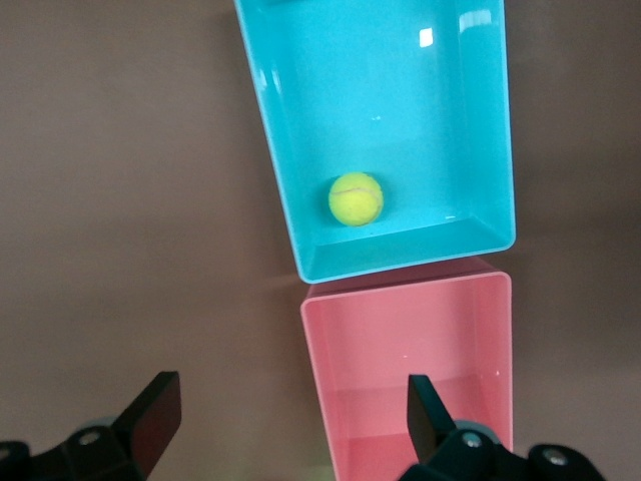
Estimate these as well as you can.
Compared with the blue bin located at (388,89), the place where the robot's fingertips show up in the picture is lower.
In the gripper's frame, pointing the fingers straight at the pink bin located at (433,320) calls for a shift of 176 mm right and 100 mm down.
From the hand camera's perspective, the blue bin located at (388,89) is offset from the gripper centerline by 208 mm up.
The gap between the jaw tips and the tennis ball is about 314 mm.
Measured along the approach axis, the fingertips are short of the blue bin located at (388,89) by 330 mm.
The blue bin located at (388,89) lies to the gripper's right.
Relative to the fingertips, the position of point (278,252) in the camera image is higher.
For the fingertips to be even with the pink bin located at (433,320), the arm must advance 392 mm.
